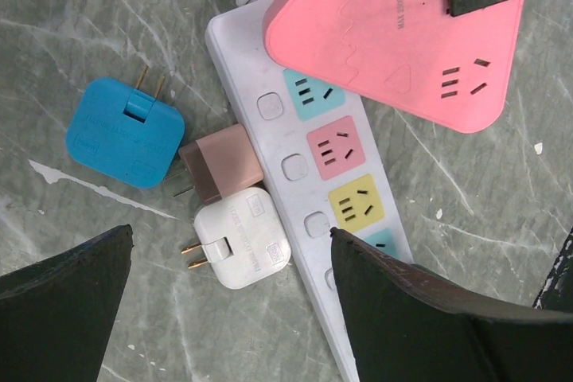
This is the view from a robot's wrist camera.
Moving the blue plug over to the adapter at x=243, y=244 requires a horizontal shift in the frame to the right.
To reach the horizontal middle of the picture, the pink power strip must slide left.
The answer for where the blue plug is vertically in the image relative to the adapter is up.
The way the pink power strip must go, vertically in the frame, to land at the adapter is down.
